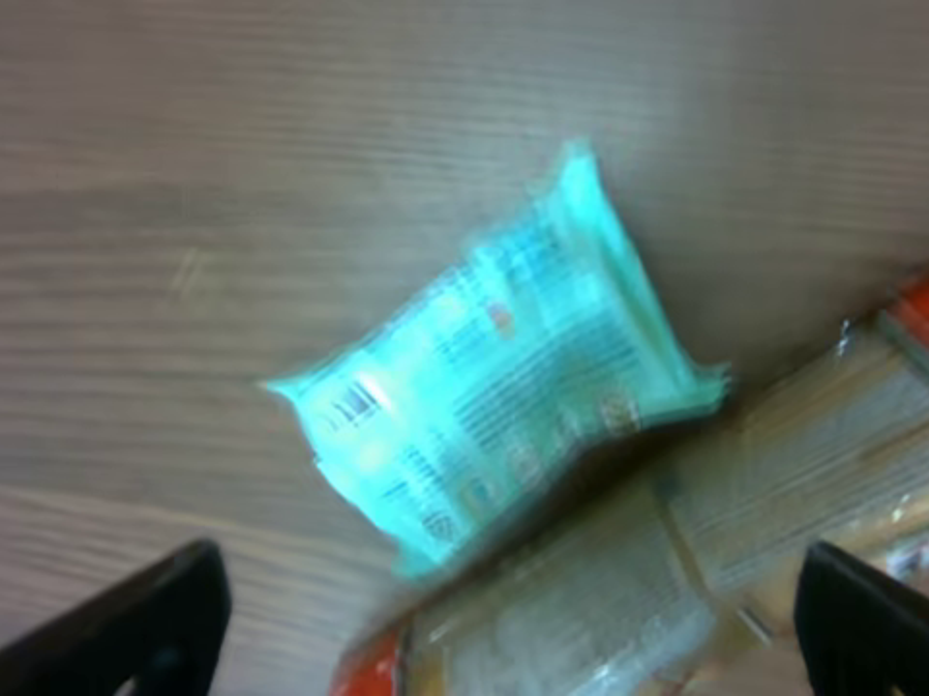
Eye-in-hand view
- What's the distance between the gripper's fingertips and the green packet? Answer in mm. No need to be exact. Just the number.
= 97
